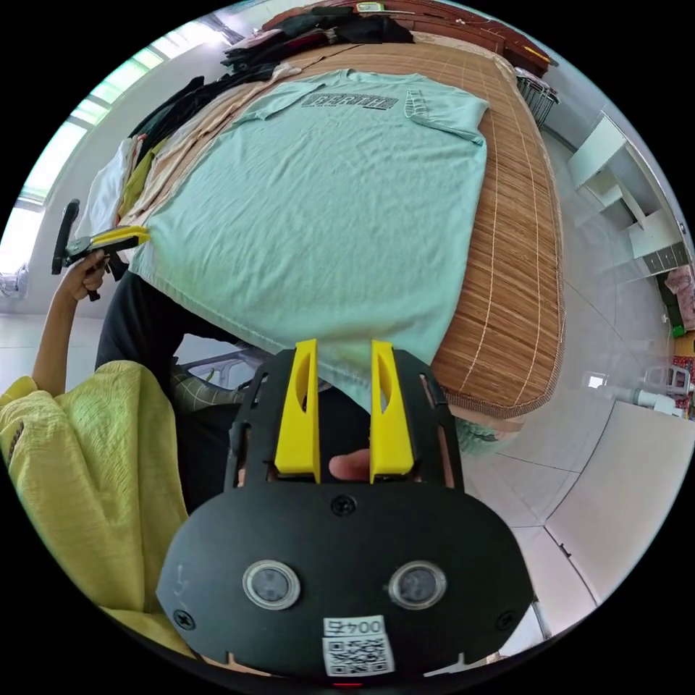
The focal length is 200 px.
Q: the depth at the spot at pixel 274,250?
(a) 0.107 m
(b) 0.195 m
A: b
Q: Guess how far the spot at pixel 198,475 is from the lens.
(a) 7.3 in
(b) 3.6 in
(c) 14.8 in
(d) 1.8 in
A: a
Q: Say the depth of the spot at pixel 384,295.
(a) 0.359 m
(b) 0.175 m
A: b
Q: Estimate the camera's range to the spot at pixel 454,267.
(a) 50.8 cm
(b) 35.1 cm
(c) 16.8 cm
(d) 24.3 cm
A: c
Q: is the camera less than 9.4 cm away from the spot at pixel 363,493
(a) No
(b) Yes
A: b
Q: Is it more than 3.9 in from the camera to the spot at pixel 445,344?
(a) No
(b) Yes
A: b
